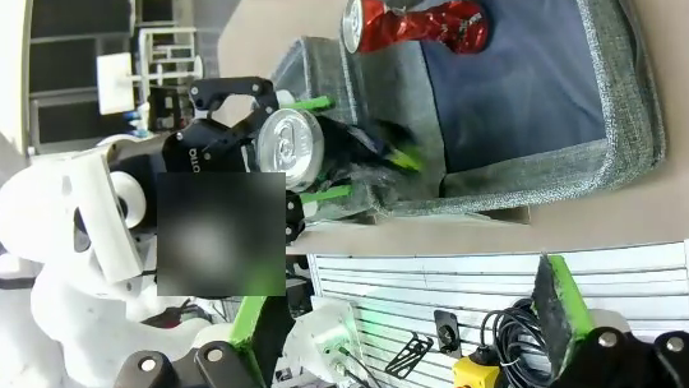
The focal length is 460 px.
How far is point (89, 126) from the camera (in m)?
4.865
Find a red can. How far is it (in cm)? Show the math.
Position in the image: (417, 24)
Endpoints: (342, 23), (489, 25)
Size in pixels = √((489 − 342)² + (25 − 23)²) = 147 px
Real size ≈ 13.4 cm
Distance = focal length × real size ÷ size in pixels = 460 × 13.4 ÷ 147 = 41.9 cm
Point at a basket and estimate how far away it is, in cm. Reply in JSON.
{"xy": [602, 0], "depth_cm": 27.0}
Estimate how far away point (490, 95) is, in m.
0.430
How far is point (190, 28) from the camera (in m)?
5.204
